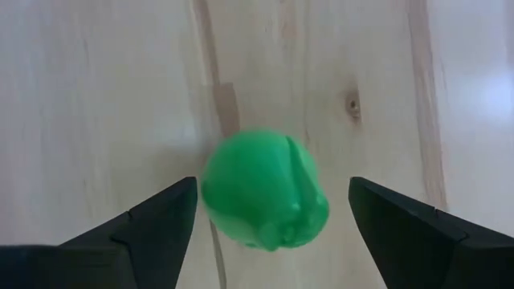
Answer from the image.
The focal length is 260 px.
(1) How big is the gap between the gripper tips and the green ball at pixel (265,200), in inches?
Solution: 0.7 inches.
